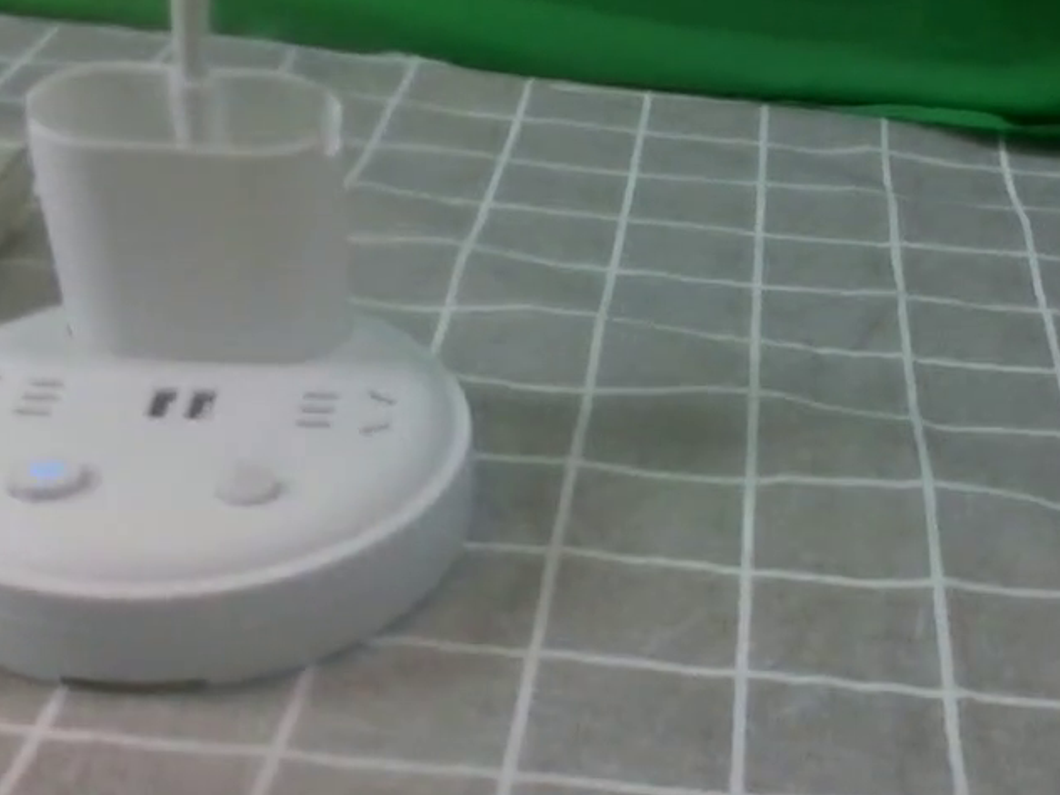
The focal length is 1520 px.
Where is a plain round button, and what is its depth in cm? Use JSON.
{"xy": [47, 478], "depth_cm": 33.1}
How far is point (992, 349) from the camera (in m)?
0.493
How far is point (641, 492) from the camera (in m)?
0.410
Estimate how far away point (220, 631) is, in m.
0.325
